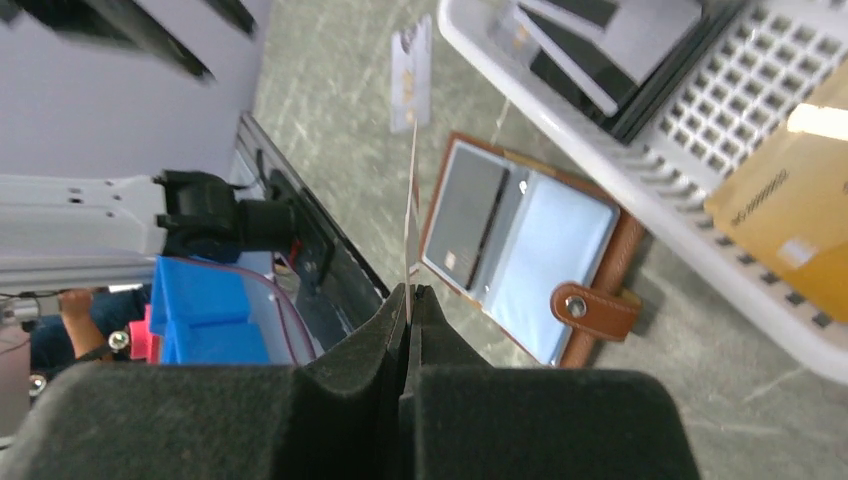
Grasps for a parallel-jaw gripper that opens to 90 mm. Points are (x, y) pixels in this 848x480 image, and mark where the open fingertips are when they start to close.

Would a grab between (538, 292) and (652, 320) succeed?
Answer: No

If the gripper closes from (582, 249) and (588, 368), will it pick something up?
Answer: Yes

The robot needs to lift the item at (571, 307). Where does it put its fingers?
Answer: [[575, 340], [610, 271]]

